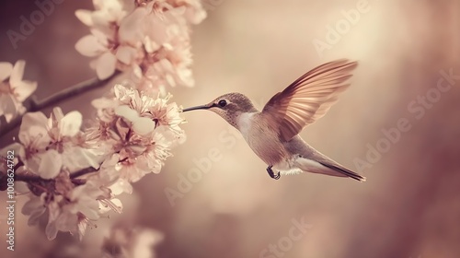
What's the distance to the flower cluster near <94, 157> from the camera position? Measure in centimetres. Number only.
29.3

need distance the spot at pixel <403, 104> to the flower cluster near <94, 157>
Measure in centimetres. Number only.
16.5

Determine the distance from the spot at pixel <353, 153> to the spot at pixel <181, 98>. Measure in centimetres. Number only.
9.1

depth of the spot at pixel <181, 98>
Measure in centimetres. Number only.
34.4

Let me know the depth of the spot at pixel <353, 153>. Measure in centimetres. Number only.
35.9

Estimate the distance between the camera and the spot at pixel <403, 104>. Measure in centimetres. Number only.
36.8

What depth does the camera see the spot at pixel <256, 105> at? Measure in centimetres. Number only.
34.4

